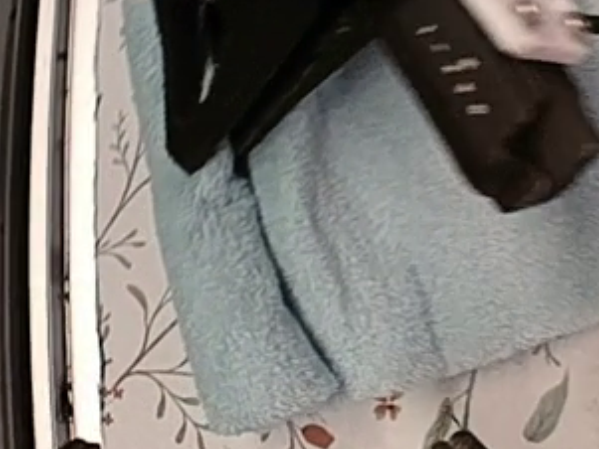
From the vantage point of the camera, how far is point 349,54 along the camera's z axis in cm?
19.1

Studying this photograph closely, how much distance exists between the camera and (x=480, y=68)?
12.6cm

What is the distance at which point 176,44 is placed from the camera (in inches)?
7.96

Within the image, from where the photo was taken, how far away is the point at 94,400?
23.2cm

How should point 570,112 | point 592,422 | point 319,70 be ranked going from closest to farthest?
point 570,112 → point 319,70 → point 592,422

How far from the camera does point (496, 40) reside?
123 millimetres

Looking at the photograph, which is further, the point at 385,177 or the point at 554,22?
the point at 385,177

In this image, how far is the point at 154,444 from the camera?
0.751 ft

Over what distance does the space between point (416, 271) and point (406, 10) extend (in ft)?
0.346

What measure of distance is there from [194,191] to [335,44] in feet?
0.215

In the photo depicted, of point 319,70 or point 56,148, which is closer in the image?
point 319,70

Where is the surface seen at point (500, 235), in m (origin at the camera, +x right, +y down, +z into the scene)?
(0.066, 0.005, 0.219)

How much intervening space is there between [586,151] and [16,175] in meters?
0.225

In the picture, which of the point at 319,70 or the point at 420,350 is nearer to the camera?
the point at 319,70

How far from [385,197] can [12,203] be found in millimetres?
152

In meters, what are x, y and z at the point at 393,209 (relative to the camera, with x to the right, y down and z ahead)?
(0.031, -0.005, 0.223)

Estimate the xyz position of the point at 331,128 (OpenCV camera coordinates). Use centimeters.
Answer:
(1.1, -3.2, 22.4)

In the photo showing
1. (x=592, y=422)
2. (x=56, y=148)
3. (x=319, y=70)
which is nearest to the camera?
(x=319, y=70)

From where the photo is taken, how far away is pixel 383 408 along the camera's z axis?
22.3cm

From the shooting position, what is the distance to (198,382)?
215mm

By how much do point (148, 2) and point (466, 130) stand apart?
0.493 ft

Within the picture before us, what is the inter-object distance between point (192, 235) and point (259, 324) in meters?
0.035

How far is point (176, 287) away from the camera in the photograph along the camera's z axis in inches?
8.52
